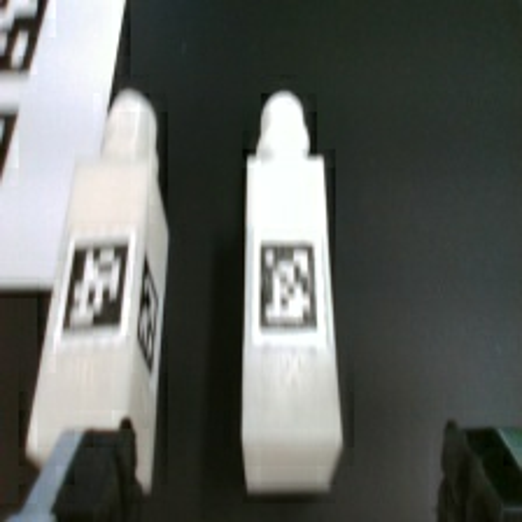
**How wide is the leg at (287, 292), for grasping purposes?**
Around 2.8 cm across.

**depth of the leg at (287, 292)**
About 12.4 cm from the camera.

